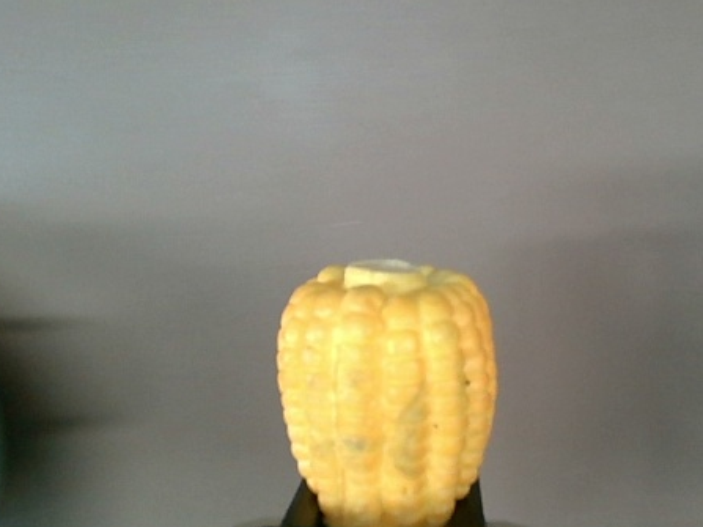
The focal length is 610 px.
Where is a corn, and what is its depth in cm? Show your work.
Location: (386, 340)
Opposite edges: (294, 456), (482, 456)
Size in the image = 482 - 294 = 188 px
Physical size ~ 4.0 cm
Depth = focal length * physical size / size in the image = 610 * 4.0 / 188 = 13.0 cm
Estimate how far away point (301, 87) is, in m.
0.29
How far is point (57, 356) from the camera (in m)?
0.35
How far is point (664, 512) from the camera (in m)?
0.31
